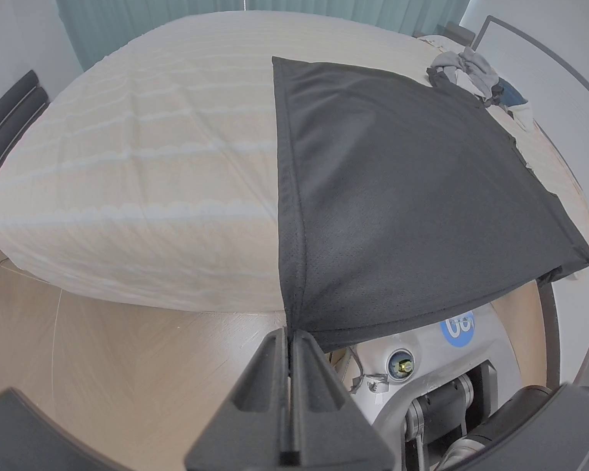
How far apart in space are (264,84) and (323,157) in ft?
0.602

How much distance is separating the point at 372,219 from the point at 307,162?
0.266 ft

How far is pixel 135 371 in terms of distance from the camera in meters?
0.395

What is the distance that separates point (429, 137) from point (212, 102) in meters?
0.305

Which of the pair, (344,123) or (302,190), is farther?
(344,123)

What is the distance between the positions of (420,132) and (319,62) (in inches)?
8.88

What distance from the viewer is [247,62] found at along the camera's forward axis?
29.7 cm

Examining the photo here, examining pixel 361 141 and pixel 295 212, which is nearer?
pixel 295 212

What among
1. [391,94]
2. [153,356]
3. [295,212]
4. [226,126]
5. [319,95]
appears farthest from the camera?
[153,356]

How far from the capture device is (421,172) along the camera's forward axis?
204mm

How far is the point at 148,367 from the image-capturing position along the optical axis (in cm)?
40.7

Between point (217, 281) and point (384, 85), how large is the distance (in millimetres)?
406

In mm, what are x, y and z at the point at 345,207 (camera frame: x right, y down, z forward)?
(45, -24, 173)

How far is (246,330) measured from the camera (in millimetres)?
493

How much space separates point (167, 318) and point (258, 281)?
449 mm

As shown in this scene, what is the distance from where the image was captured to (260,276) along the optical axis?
0.203m

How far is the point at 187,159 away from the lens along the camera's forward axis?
178mm

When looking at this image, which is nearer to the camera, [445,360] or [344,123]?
[344,123]

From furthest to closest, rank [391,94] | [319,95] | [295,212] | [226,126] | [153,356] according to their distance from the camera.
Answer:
[153,356], [391,94], [319,95], [226,126], [295,212]

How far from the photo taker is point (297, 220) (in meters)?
0.164

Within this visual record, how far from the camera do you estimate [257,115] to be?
0.710 ft

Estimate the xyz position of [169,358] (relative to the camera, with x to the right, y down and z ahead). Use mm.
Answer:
(-333, 334, 428)

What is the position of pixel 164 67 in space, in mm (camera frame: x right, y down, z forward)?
(-264, -344, 281)
